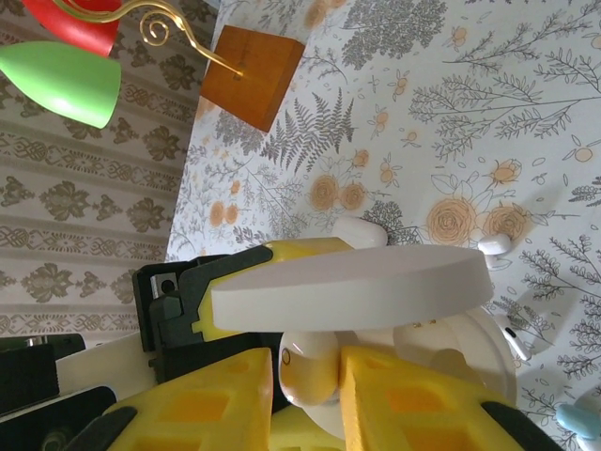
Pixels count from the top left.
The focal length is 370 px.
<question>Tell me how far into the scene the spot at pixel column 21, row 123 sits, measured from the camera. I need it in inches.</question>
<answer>22.1 inches</answer>
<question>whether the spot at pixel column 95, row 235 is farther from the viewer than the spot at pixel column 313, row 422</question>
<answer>yes</answer>
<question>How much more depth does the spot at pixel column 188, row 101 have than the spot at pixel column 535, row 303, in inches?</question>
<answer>19.1 inches</answer>
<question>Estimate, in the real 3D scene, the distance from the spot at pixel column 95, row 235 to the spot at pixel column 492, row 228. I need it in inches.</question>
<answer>25.2 inches</answer>
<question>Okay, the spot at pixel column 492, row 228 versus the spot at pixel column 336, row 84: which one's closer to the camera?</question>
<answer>the spot at pixel column 492, row 228</answer>
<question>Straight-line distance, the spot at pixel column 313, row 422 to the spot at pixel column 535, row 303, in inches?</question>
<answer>8.1 inches</answer>
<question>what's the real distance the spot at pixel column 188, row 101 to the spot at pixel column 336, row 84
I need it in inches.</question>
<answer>16.7 inches</answer>
